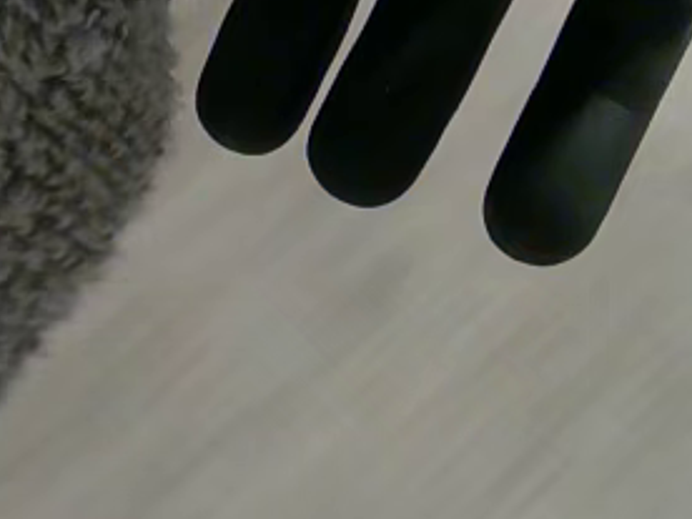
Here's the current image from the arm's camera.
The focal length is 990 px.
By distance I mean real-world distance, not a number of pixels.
The segment joining the spot at pixel [174, 179] and the spot at pixel [517, 467] has a length of 24 cm.
The distance between the lens and the spot at pixel [472, 241] is 55 cm.
The estimated depth of the spot at pixel [517, 467] from the camera is 53 cm.
The depth of the spot at pixel [174, 179] is 55 cm.
The spot at pixel [495, 480] has a depth from the camera of 53 cm.
Relative to the camera, the spot at pixel [264, 209] sits at a depth of 55 cm.
In this image, the depth of the spot at pixel [392, 282] is roughly 55 cm.
